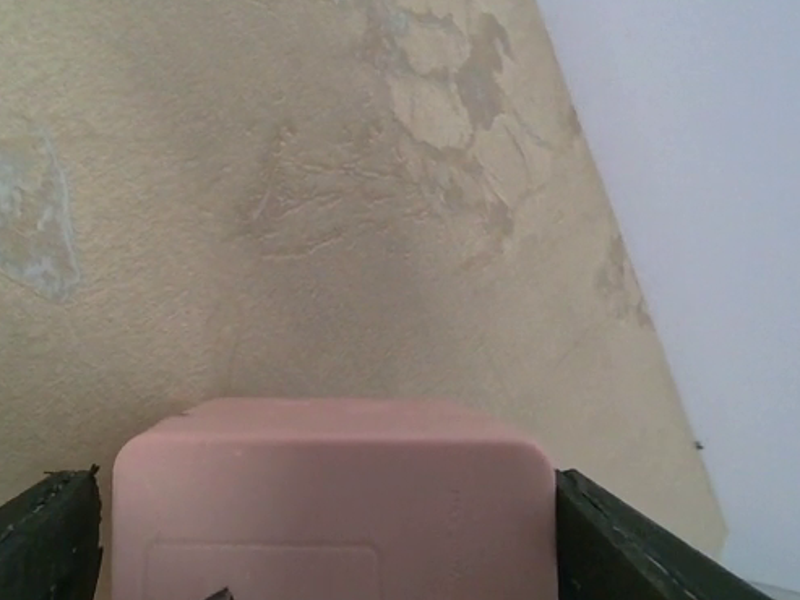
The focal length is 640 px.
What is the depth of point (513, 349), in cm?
23.3
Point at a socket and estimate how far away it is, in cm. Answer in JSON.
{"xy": [301, 540], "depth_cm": 7.6}
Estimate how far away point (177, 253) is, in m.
0.141
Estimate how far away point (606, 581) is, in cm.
7.1
